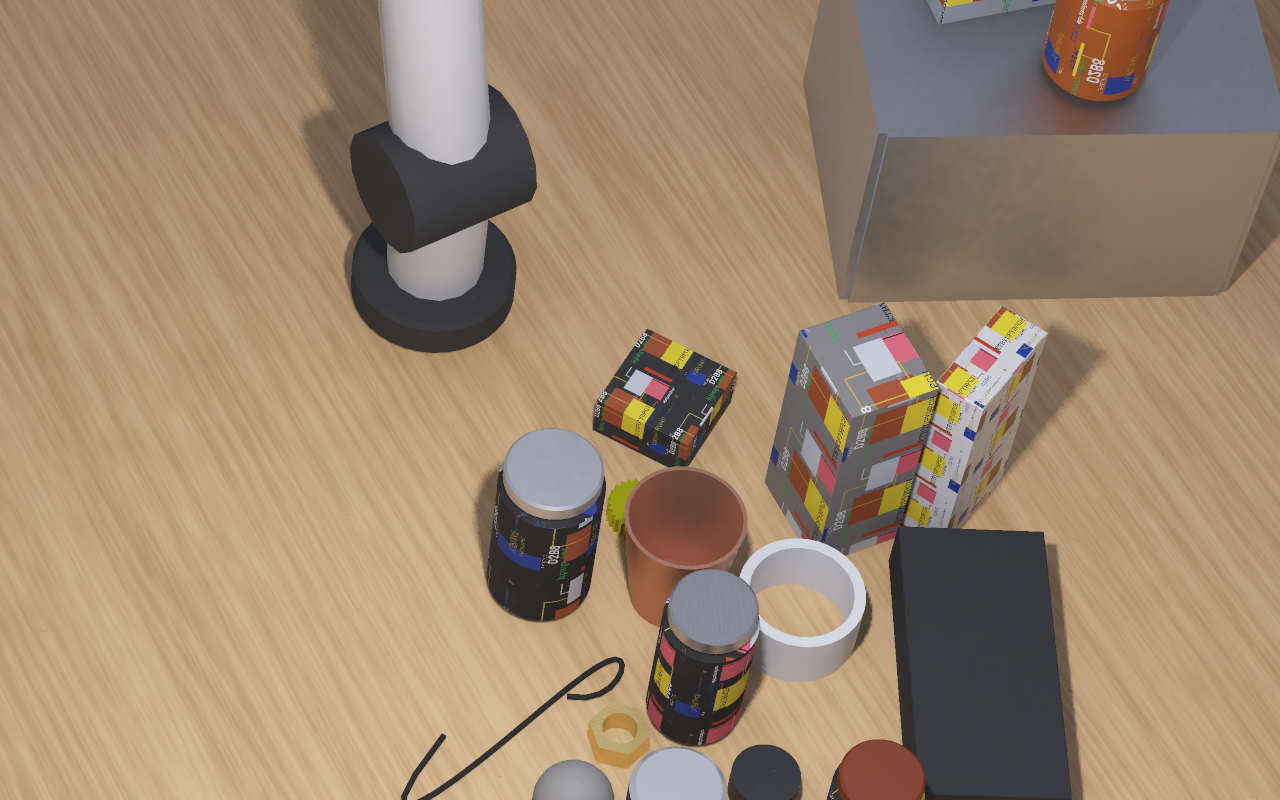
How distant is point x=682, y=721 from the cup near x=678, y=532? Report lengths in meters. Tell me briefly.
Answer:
Roughly 0.16 m.
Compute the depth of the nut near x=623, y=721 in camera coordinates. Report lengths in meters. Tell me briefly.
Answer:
Looks like 2.55 m.
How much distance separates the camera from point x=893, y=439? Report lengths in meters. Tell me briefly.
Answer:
Estimated at 2.55 m.
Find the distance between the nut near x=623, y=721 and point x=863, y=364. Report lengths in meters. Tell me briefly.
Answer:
Around 0.30 m.
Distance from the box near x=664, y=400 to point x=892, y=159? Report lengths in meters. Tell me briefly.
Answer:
roughly 0.25 m
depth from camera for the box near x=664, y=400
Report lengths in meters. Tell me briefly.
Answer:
Close to 2.68 m.
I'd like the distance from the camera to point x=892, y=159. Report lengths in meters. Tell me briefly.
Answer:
2.66 m or so.
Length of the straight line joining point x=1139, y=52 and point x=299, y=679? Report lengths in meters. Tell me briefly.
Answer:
~0.76 m
